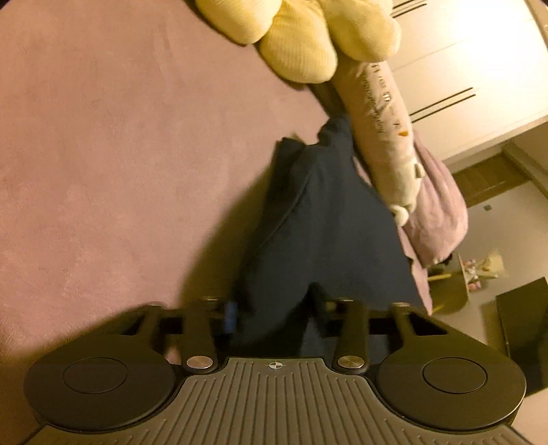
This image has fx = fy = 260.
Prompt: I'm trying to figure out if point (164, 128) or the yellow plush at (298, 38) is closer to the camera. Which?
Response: point (164, 128)

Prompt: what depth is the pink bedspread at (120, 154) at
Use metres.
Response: 0.129

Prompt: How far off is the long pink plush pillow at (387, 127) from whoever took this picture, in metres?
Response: 0.488

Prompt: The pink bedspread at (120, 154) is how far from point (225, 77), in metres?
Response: 0.179

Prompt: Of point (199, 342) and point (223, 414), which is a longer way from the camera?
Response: point (199, 342)

